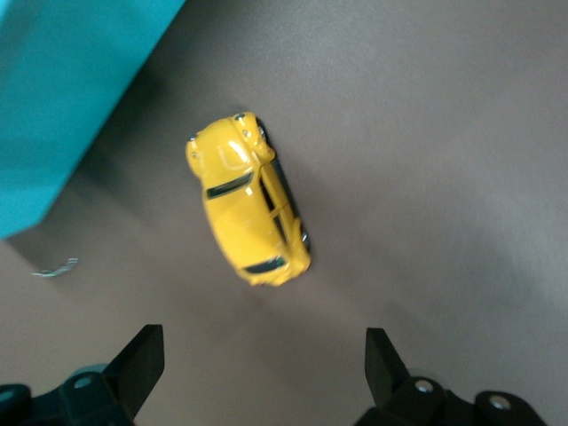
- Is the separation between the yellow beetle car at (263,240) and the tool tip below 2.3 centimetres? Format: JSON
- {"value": false}
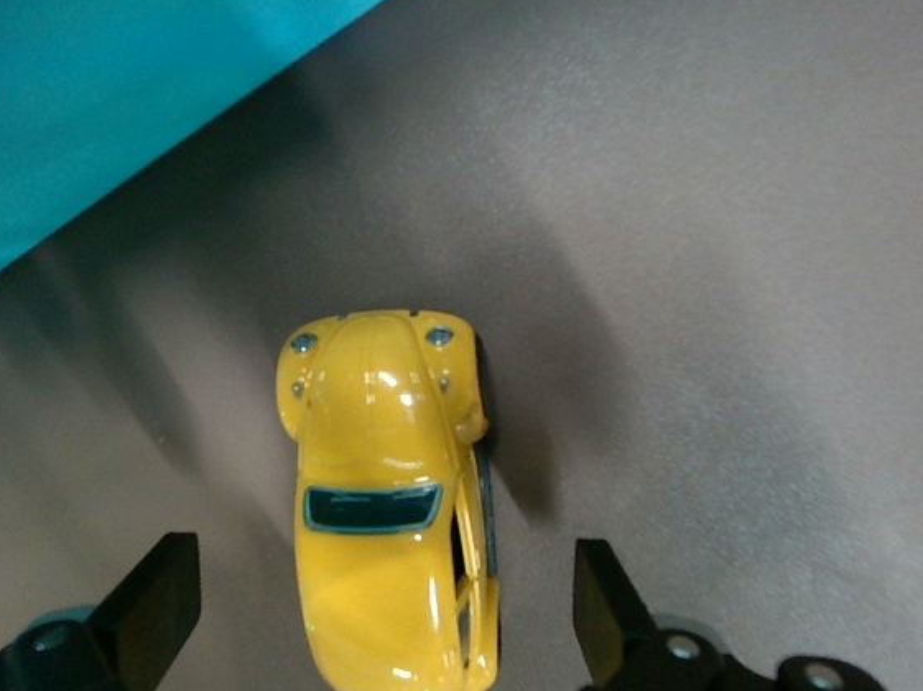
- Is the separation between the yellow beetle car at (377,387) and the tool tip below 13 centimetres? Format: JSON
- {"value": true}
